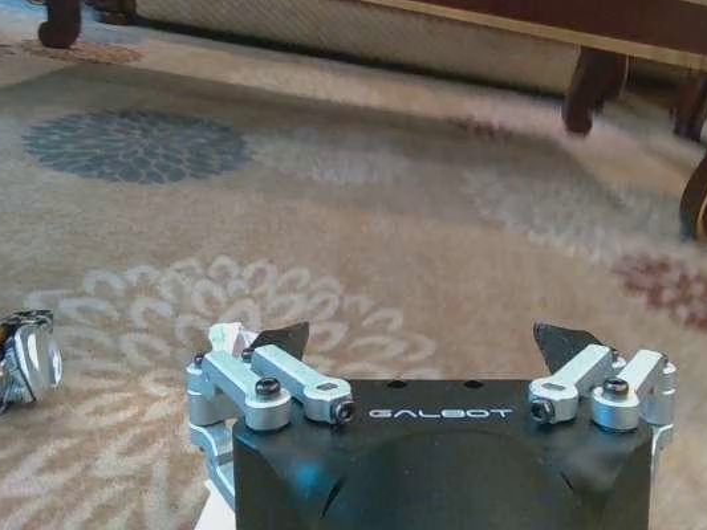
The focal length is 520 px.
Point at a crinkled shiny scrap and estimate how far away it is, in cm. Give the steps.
Position in the image: (16, 358)
Edge pixels: (8, 316), (26, 404)
Span in pixels = √((26 - 8)² + (404 - 316)²) = 90 px
True span ≈ 7.2 cm
Depth = focal length · true span / span in pixels = 520 · 7.2 / 90 = 41.6 cm
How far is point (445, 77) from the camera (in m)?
2.026
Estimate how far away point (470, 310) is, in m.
0.638
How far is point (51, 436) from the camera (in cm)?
38.8
